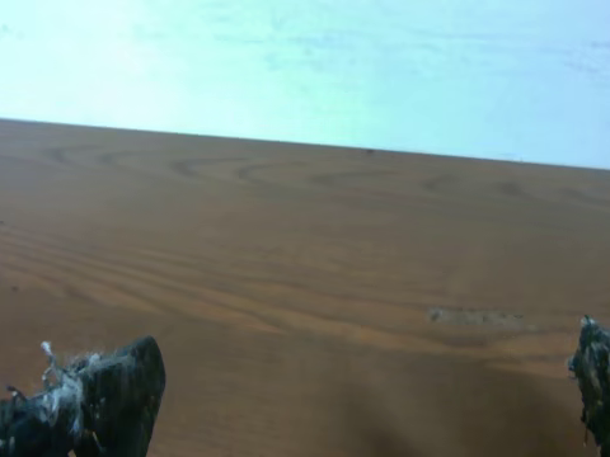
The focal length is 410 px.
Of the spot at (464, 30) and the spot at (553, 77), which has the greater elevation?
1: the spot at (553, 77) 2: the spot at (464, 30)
2
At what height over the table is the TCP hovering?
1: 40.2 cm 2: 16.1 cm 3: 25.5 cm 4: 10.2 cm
2
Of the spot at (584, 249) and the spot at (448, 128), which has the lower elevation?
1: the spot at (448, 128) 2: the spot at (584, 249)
2
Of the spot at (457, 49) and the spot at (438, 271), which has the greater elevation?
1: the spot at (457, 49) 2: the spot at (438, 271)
1
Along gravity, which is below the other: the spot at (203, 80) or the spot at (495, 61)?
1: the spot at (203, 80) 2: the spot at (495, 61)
1
